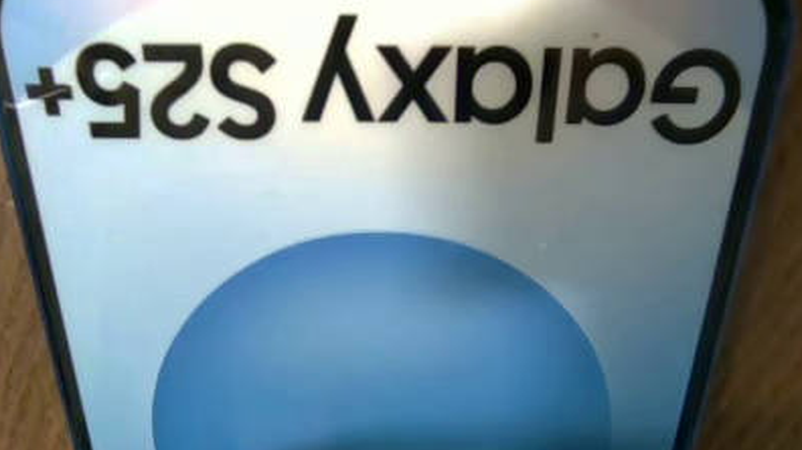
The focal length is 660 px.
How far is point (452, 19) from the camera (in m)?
0.062
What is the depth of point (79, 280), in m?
0.072
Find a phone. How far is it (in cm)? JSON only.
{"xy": [381, 165], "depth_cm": 6.7}
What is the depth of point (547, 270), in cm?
7.2
